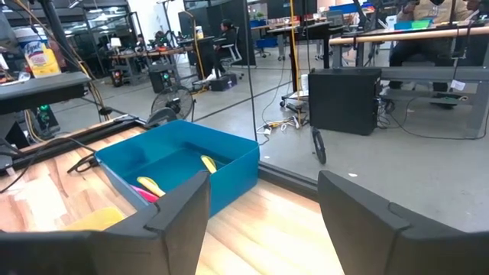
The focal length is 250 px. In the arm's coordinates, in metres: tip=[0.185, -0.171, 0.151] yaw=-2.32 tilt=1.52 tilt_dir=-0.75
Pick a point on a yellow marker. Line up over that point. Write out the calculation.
Yellow marker: at (147, 182)
Going straight down, the gripper lands: below the image
Offset right in the image ≈ -0.194 m
Offset up in the image ≈ 0.269 m
Image right, in the arm's axes = (cos(yaw), sin(yaw)) = (cos(-2.32), sin(-2.32)) = (-0.681, -0.732)
Image up, in the arm's axes = (-sin(yaw), cos(yaw)) = (0.732, -0.681)
Move = offset right × image right + offset up × image up = -0.194 × (-0.681, -0.732) + 0.269 × (0.732, -0.681) = (0.329, -0.041) m
Goal = tip + move = (0.185, -0.171) + (0.329, -0.041) = (0.514, -0.212) m
Distance to move = √(0.329² + (-0.041)²) = 0.332 m
Already lined up (within 0.02 m)? 0.332 ≥ 0.02, so no
